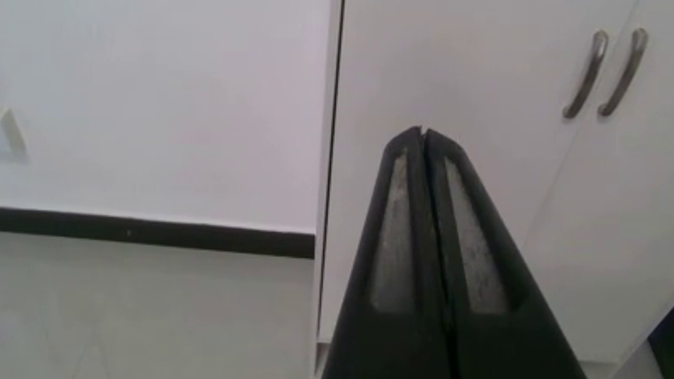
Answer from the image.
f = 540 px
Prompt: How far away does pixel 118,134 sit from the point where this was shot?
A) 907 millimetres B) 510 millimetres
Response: A) 907 millimetres

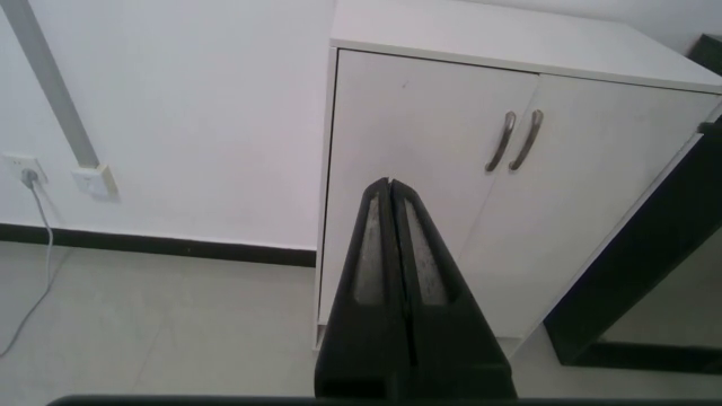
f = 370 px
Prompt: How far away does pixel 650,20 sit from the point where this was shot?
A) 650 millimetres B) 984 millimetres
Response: A) 650 millimetres

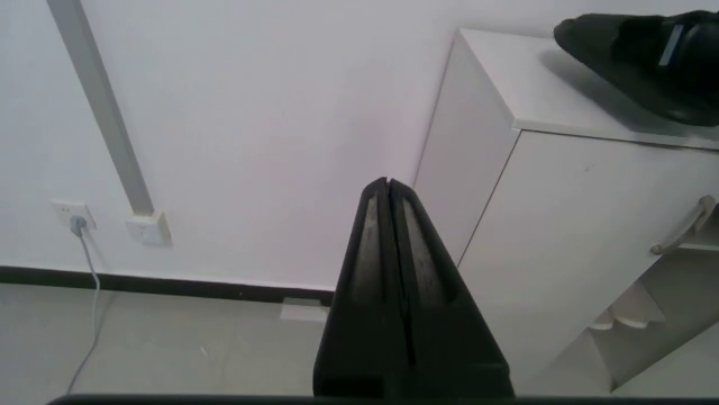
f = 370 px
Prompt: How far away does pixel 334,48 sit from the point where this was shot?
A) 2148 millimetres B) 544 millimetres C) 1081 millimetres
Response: B) 544 millimetres

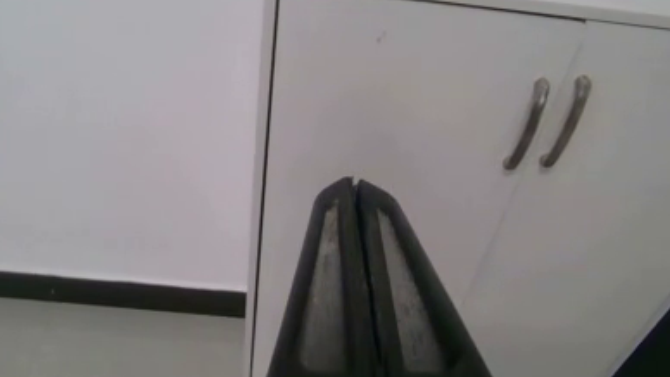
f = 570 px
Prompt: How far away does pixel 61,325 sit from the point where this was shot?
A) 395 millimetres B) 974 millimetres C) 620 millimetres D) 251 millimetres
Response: B) 974 millimetres

